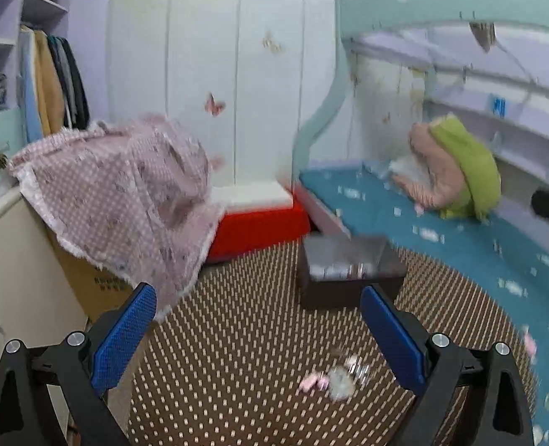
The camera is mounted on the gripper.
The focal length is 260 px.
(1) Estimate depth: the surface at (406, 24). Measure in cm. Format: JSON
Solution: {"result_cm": 76.4}
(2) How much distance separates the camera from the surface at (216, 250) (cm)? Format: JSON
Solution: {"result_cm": 137.0}
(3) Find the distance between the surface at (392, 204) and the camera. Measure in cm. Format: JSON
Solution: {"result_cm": 131.4}
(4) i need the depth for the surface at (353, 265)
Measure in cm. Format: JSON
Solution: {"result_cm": 33.0}
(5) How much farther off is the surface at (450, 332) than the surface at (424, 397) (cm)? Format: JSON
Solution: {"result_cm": 24.2}
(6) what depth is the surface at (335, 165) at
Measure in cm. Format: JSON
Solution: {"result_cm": 173.4}
